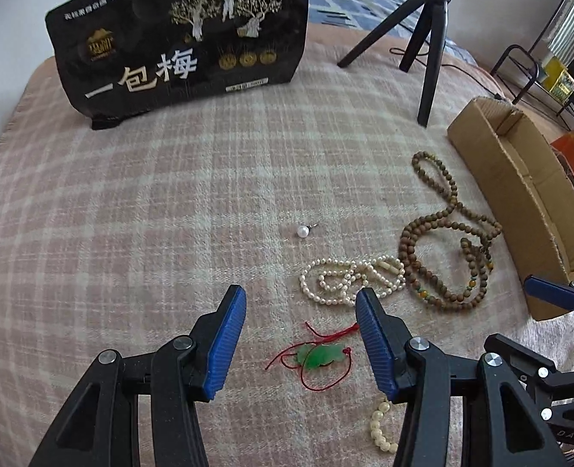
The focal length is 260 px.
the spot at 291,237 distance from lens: 18.6 cm
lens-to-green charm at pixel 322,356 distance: 15.3 cm
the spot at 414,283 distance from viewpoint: 17.8 cm
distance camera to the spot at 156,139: 20.6 cm
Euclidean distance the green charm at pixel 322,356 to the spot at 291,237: 8.4 cm
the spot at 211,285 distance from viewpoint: 16.5 cm
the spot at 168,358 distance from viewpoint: 6.8 cm
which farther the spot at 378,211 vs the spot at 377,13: the spot at 377,13
